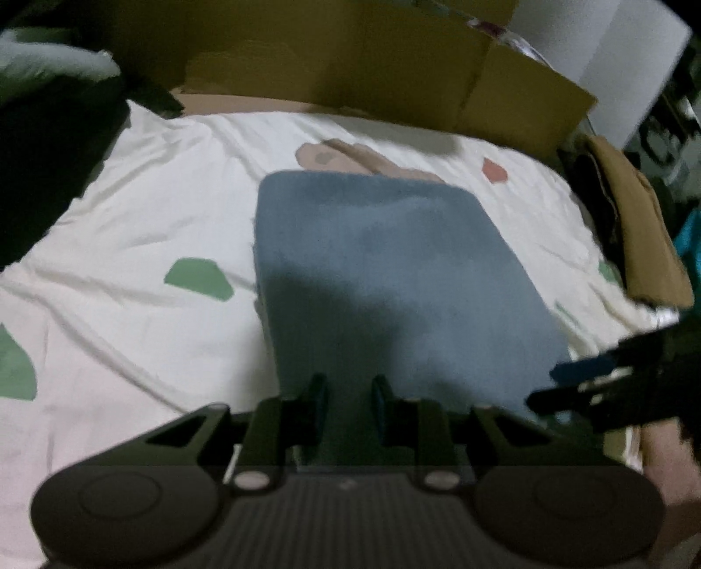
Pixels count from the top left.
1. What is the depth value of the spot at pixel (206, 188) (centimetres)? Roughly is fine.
~29 cm
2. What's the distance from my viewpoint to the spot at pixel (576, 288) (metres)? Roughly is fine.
~0.35 m
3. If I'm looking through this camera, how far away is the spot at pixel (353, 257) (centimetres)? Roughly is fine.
~22 cm
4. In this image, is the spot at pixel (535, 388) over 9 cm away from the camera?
yes
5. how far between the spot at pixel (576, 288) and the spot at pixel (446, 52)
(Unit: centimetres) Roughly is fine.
~41 cm
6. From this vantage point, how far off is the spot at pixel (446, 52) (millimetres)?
~391 mm
